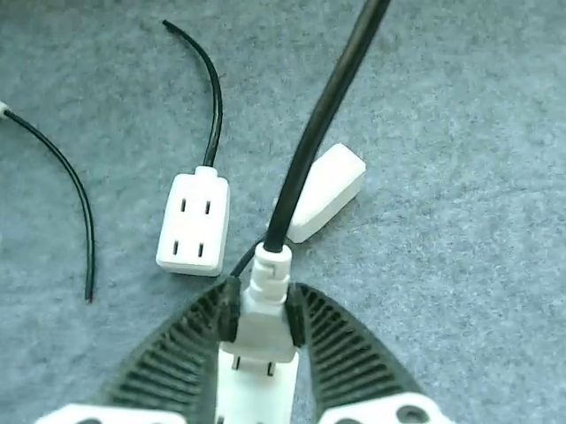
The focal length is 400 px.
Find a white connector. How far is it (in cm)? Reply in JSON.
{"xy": [191, 245], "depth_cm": 19.3}
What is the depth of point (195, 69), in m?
0.258
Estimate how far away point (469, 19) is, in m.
0.267
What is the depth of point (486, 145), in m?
0.234
